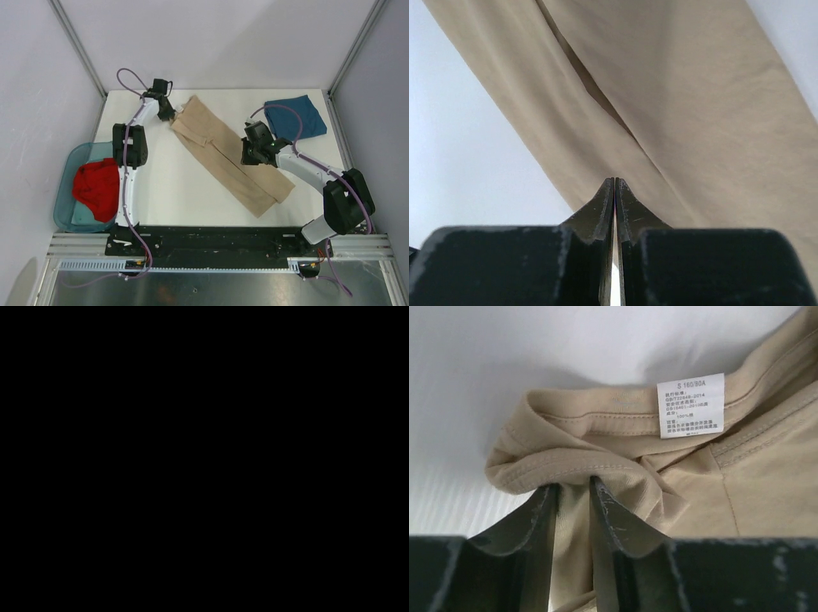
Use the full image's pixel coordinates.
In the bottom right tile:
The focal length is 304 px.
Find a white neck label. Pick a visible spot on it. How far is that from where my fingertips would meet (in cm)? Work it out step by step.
Where the fingertips would meet: at (572, 477), depth: about 14.9 cm
White neck label: at (691, 405), depth: about 14.2 cm
Forward = object depth - fingertip depth = 14.2 - 14.9 = -0.7 cm
Right of the fingertips: about 5.6 cm
Down from the fingertips: about -3.4 cm
Distance = sqrt(forward^2 + right^2 + down^2) = sqrt((-0.7)^2 + 5.6^2 + (-3.4)^2) = 6.6 cm
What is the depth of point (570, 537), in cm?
14.3
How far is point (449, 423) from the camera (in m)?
0.130
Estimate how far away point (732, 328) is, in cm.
14.8
